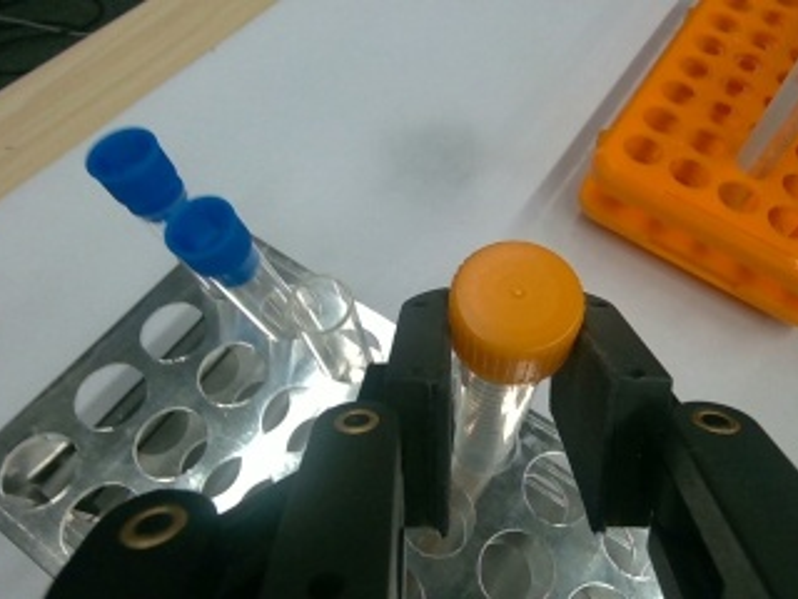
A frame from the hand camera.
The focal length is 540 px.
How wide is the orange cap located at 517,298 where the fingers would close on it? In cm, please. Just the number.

2.1

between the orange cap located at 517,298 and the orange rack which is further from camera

orange rack

